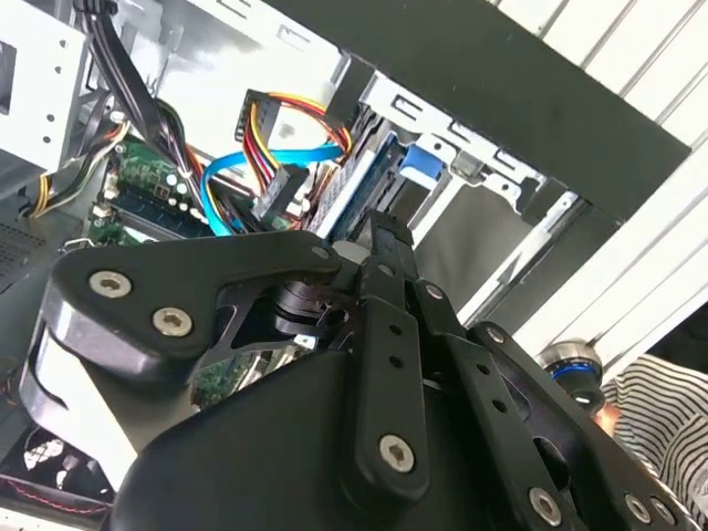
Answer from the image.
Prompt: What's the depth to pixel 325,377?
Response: Depth: 8.1 cm.

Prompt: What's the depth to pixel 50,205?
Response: Depth: 34.2 cm.

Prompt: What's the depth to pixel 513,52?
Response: Depth: 14.8 cm.

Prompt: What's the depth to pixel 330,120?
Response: Depth: 16.5 cm.

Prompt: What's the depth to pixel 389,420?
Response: Depth: 6.8 cm.

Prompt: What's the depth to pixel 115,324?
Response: Depth: 6.5 cm.

